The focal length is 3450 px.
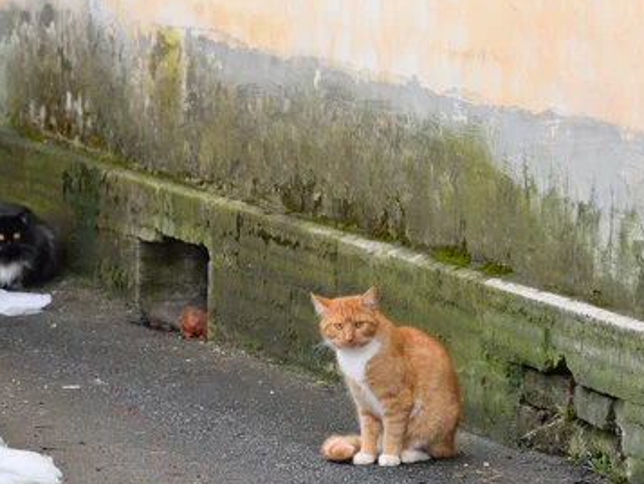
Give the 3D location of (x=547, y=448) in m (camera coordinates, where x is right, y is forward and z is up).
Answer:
(0.78, 12.02, -0.72)

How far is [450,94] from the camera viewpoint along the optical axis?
12.7 meters

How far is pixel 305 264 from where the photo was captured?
14.1 meters

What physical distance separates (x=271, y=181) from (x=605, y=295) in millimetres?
3462

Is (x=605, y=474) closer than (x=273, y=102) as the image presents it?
Yes

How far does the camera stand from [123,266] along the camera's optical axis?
16.8 m

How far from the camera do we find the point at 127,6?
1680cm

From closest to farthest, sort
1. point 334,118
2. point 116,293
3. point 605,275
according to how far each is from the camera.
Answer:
1. point 605,275
2. point 334,118
3. point 116,293

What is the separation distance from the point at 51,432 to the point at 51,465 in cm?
90

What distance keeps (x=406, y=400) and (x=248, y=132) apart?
3549 mm

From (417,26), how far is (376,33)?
1.58ft

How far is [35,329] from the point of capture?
52.3 feet

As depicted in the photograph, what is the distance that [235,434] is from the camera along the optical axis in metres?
12.5

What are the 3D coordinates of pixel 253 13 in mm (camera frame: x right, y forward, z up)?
(-295, 14855, 982)

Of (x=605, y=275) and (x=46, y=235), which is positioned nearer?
(x=605, y=275)

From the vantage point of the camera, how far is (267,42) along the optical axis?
14662mm

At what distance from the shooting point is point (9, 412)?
13.0m

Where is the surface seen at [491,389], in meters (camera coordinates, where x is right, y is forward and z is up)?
(0.60, 12.29, -0.52)

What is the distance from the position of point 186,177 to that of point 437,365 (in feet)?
14.4

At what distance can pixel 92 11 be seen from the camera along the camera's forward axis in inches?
686

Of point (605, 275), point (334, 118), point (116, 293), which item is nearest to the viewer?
point (605, 275)

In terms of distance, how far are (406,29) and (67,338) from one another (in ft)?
10.4

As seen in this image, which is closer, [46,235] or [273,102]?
[273,102]
